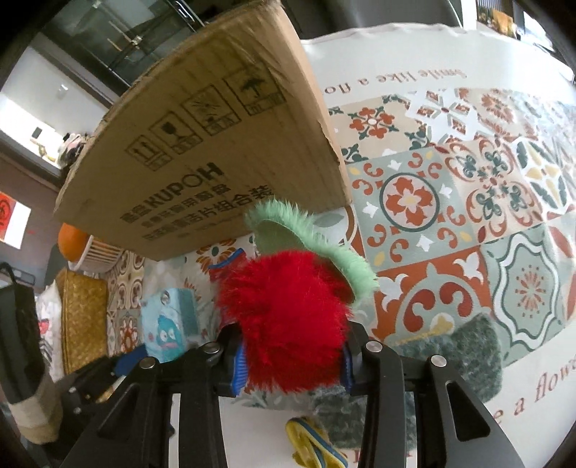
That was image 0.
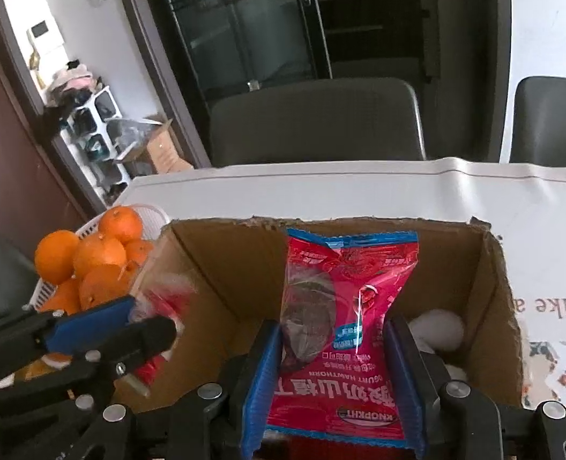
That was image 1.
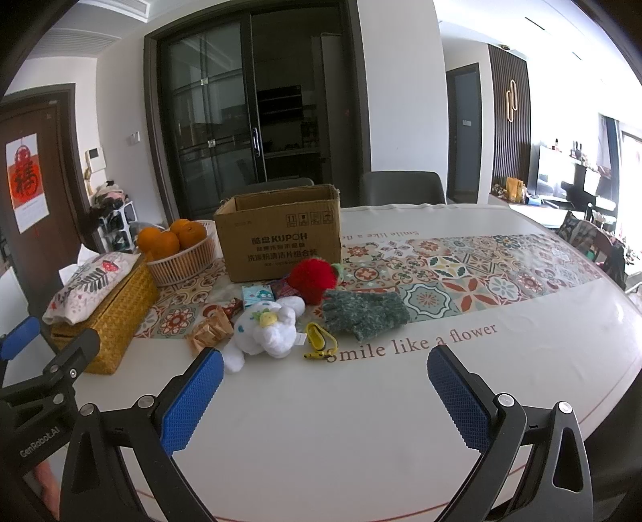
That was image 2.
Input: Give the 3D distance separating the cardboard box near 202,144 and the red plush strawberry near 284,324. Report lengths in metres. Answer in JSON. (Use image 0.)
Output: {"estimate_m": 0.090}
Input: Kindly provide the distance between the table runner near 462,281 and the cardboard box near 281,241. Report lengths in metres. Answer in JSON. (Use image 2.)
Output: {"estimate_m": 0.359}
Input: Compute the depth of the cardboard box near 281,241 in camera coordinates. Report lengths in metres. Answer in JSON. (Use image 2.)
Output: {"estimate_m": 0.445}
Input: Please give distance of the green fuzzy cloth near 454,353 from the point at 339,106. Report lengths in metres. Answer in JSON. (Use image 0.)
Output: {"estimate_m": 0.258}
